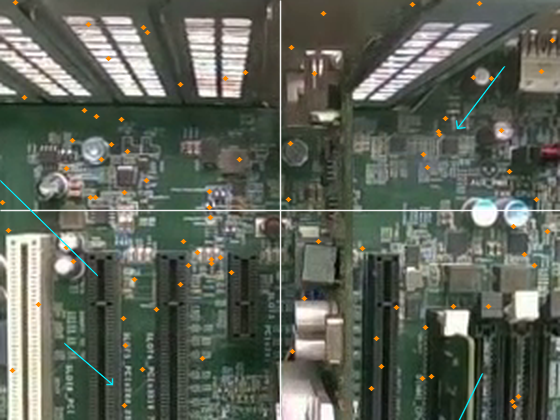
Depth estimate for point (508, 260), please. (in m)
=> 0.223 m
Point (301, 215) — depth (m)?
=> 0.219 m
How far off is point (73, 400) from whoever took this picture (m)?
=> 0.211 m
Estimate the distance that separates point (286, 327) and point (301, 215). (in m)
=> 0.034 m
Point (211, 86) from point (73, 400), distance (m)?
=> 0.100 m
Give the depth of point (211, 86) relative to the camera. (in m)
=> 0.187 m
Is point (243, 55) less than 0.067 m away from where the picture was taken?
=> nope
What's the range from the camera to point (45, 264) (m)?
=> 0.204 m
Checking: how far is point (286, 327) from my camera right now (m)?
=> 0.217 m
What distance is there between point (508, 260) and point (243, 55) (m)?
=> 0.114 m
